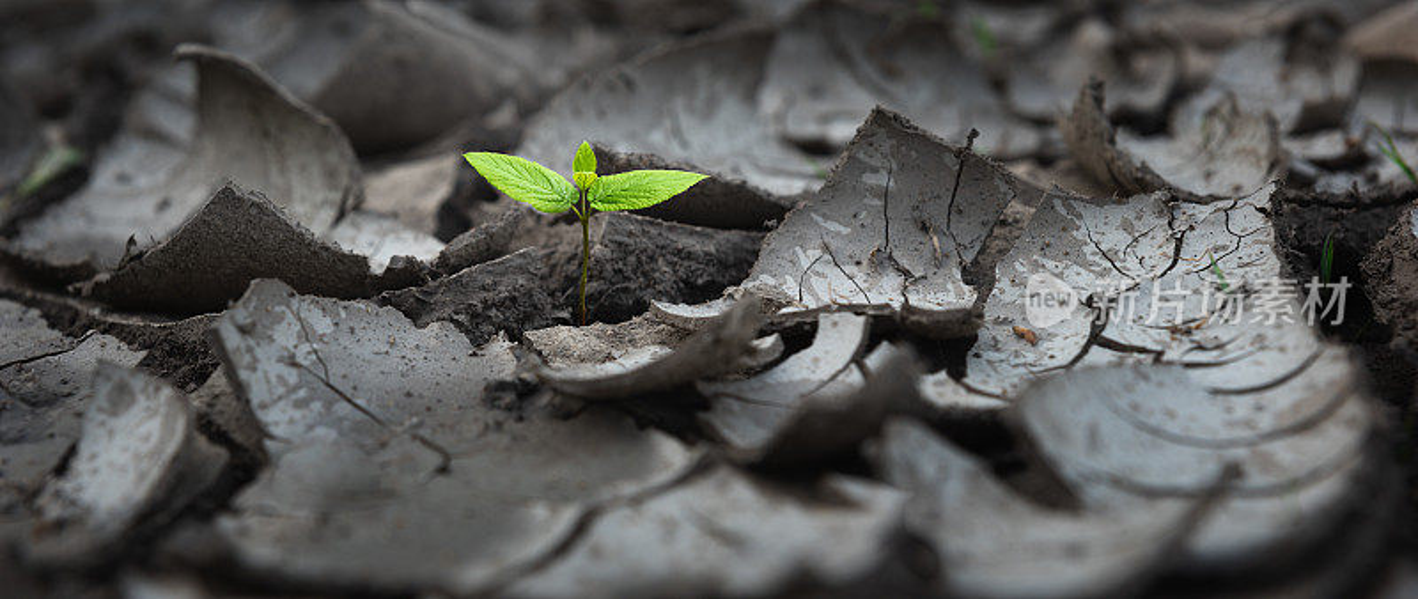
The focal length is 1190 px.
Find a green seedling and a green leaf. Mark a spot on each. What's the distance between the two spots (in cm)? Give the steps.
Green seedling: pixel (580, 190), depth ≈ 22.5 cm
Green leaf: pixel (640, 188), depth ≈ 22.3 cm
Gap in the image plane ≈ 1.1 cm
Depth gap = 22.5 − 22.3 = 0.2 cm
Total distance = √(gap in the image plane² + depth gap²) = √(1.1² + 0.2²) = 1.1 cm
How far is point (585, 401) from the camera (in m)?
0.199
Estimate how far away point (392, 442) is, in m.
0.192
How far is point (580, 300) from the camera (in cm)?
24.1
